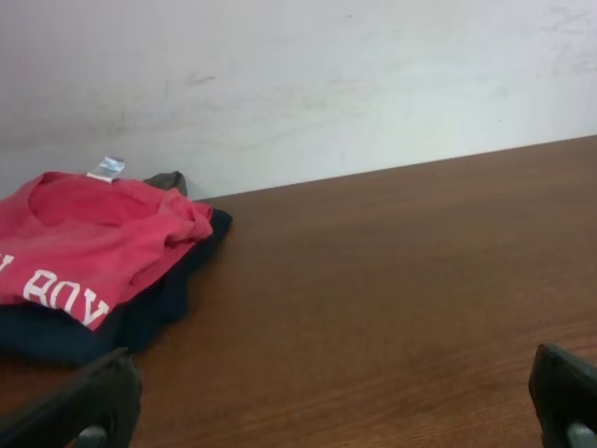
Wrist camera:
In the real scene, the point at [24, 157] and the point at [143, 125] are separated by 16.2 centimeters, point to point.
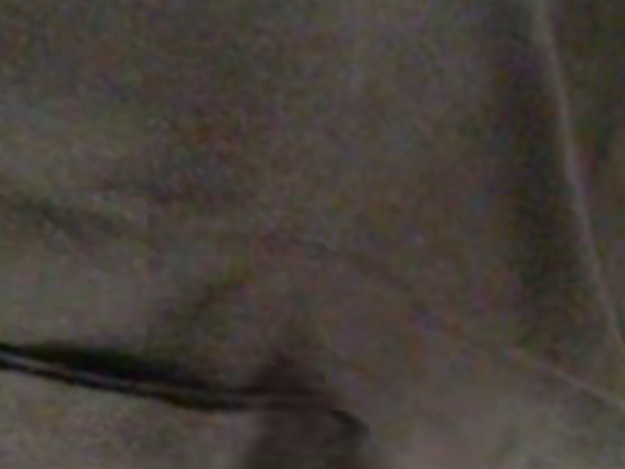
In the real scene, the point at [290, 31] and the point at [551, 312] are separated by 8.4 centimeters, point to point.
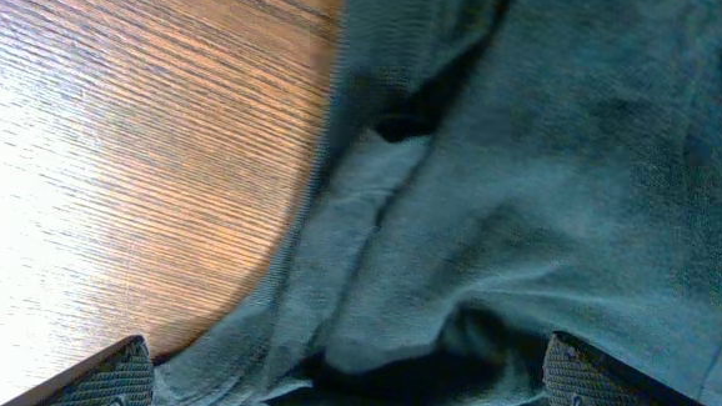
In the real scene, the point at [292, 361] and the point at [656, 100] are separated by 16.1 centimeters, point to point.
